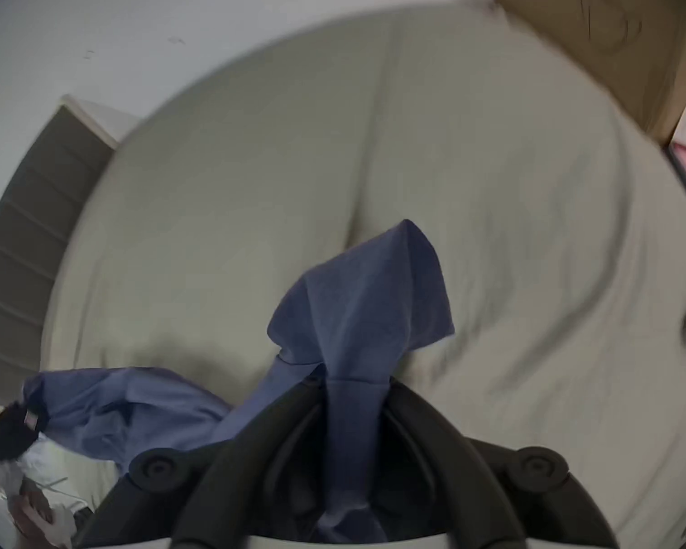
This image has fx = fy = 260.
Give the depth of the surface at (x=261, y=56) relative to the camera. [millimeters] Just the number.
441
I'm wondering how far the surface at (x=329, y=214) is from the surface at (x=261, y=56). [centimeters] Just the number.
56.2
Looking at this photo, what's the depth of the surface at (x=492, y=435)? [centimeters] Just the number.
11.1
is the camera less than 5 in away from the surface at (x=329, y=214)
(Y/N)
N.
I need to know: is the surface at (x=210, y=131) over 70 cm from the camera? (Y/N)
N.
